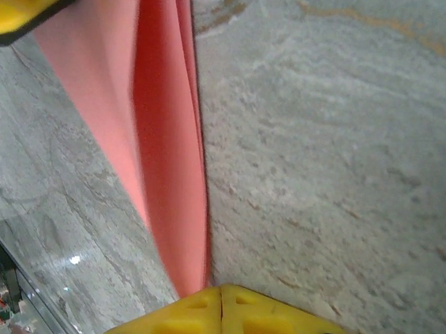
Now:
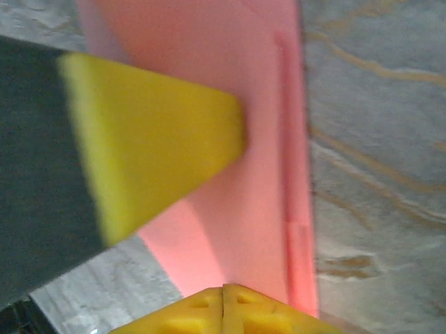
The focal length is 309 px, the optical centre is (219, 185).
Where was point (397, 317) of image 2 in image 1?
[271, 43]
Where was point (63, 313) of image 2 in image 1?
[15, 230]
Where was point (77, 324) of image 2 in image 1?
[26, 236]
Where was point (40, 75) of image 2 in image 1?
out of view
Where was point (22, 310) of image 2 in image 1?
out of view
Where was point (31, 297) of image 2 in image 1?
out of view
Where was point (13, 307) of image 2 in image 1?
out of view
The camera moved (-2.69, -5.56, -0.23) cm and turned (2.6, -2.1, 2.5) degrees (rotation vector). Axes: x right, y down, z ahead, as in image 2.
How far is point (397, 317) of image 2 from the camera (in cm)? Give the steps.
In image 1: (271, 43)
Lens distortion: small
With the camera's turn undone = (271, 43) rotated by (-2.6, 2.1, -2.5) degrees = (276, 56)
Parallax in y = 56 - 317 = -261 px
Pixels from centre = 56 - 185 = -129 px
Depth = (focal length * move down - pixels from centre * move ahead) / parallax = (309 * (-5.56) - (-129) * (-0.23)) / (-261) = (-1718.04 - 29.67) / (-261) = -1747.71 / (-261) = 6.7 cm
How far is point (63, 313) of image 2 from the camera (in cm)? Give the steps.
In image 1: (15, 230)
Lens distortion: small
With the camera's turn undone = (15, 230) rotated by (-2.6, 2.1, -2.5) degrees = (32, 252)
Parallax in y = 252 - 313 = -61 px
Pixels from centre = 252 - 185 = 67 px
Depth = (focal length * move down - pixels from centre * move ahead) / parallax = (309 * (-5.56) - 67 * (-0.23)) / (-61) = (-1718.04 - (-15.41)) / (-61) = -1702.63 / (-61) = 27.9 cm
